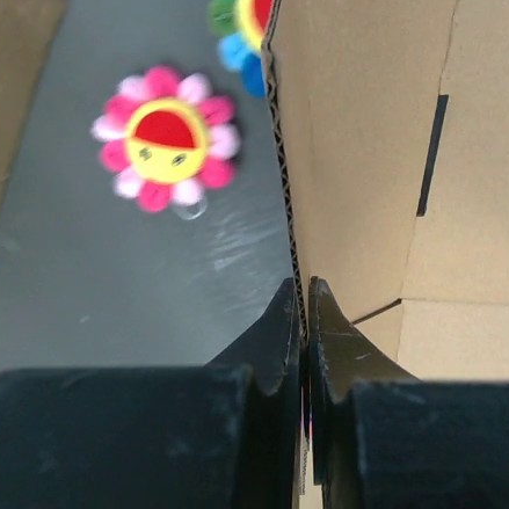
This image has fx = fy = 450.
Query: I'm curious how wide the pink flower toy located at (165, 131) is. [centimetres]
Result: 6.5
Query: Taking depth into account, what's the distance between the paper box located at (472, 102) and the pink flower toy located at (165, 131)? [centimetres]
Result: 13.7
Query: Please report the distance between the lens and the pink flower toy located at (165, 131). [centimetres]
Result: 21.4
